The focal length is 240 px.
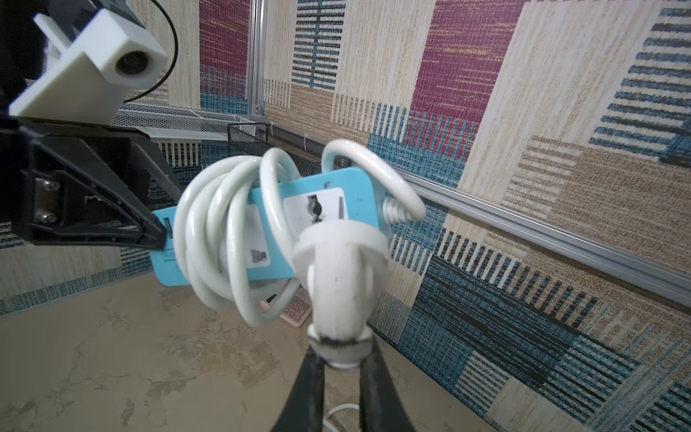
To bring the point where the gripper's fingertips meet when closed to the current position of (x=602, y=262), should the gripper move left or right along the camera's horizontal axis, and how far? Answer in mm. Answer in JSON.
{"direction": "right", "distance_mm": 362}

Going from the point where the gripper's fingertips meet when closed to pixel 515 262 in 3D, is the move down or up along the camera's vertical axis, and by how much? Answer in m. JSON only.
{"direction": "down", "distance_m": 0.031}

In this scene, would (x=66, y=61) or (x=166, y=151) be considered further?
(x=166, y=151)

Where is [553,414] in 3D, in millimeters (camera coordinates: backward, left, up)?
(-432, -377, -333)

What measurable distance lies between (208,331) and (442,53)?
0.704 metres

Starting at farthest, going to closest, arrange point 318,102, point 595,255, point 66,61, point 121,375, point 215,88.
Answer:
point 215,88, point 318,102, point 121,375, point 595,255, point 66,61

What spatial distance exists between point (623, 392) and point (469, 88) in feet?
1.659

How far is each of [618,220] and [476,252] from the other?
193 millimetres

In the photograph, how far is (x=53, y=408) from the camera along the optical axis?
1.234 feet

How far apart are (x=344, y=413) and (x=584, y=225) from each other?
495 millimetres

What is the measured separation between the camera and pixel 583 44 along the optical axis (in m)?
0.326

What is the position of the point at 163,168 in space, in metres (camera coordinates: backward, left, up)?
(-0.195, 0.143, 0.034)

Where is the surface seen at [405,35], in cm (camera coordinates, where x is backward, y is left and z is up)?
(-46.1, -12.1, 31.7)

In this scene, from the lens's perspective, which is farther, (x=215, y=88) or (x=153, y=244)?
(x=215, y=88)

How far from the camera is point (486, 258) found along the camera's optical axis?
462 mm

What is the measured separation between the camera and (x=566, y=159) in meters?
0.361

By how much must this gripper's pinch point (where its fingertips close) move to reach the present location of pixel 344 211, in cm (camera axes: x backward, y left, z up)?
(-1.9, -0.1, 5.2)

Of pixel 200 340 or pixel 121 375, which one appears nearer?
pixel 121 375

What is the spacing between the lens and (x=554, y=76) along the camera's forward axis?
1.148 feet

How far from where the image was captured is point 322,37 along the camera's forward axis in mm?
577

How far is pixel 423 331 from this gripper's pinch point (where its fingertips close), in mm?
554

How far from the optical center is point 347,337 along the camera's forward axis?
6.5cm

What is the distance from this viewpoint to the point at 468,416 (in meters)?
0.490

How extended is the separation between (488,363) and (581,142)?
40.5 cm

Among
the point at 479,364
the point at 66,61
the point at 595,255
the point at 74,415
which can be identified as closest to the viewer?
the point at 66,61

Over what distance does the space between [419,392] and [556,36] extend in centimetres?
62.4

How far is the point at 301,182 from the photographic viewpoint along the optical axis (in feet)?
0.402
